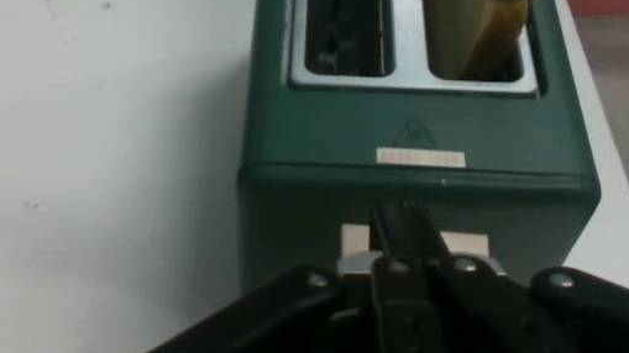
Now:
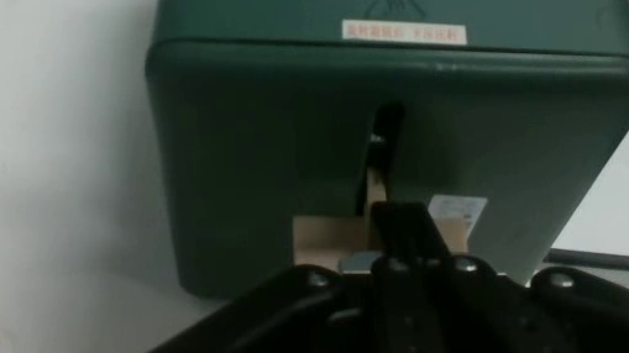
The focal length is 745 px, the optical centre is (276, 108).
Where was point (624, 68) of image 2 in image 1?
[579, 184]
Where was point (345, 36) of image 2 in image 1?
[379, 160]
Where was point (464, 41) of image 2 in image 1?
[463, 164]
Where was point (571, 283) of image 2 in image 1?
on the gripper
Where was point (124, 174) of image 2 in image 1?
[193, 234]
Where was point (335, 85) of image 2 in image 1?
[372, 195]
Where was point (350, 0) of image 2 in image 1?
[382, 132]
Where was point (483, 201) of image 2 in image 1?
hidden
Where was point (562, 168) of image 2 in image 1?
[540, 250]
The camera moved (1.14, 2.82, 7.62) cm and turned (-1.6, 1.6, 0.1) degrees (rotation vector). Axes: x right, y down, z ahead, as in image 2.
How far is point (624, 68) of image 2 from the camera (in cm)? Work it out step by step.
In image 1: (579, 184)
Lens distortion: small
Corrected for the turn = (579, 184) rotated by (1.6, -1.6, -0.1) degrees = (554, 162)
Shift in y = 162 - 68 = 94 px
Pixels from centre = 162 - 108 = 54 px
Depth = (focal length · move down - pixels from centre · move ahead) / shift = (745 · 2.82 - 54 · 7.62) / 94 = (2100.9 - 411.48) / 94 = 1689.42 / 94 = 18.0 cm
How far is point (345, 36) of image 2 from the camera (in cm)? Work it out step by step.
In image 1: (379, 160)
Lens distortion: small
Corrected for the turn = (379, 160) rotated by (1.6, -1.6, -0.1) degrees = (358, 139)
Shift in y = 139 - 36 = 103 px
Pixels from centre = 139 - 108 = 31 px
Depth = (focal length · move down - pixels from centre · move ahead) / shift = (745 · 2.82 - 31 · 7.62) / 103 = (2100.9 - 236.22) / 103 = 1864.68 / 103 = 18.1 cm
